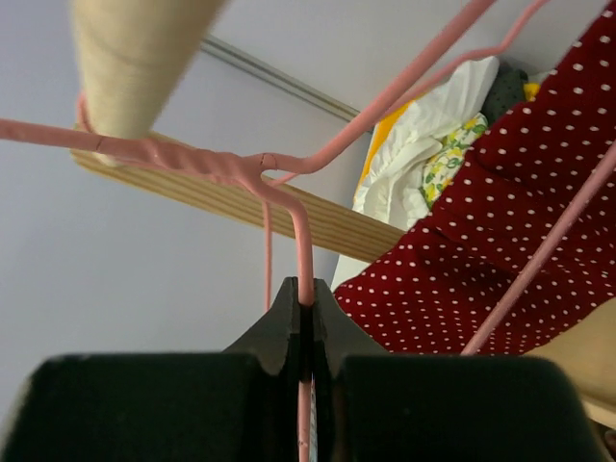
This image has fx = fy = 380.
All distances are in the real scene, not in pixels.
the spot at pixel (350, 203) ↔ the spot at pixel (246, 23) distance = 0.51 metres.
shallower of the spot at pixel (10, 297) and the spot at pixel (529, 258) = The spot at pixel (529, 258).
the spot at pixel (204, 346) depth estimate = 0.88 metres.
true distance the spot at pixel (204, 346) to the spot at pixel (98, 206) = 0.39 metres.
